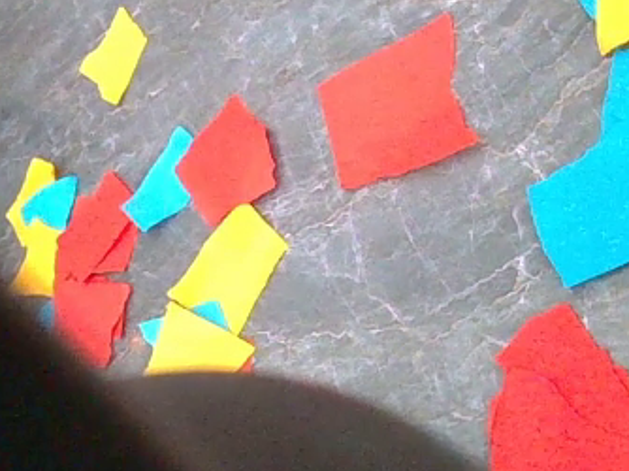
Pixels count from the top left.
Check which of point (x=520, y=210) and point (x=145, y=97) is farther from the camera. Point (x=145, y=97).
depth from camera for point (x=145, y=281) 38.4 cm.
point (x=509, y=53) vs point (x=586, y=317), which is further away Point (x=509, y=53).
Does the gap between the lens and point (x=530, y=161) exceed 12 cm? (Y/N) Y.
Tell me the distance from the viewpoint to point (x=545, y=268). 27.8 cm.
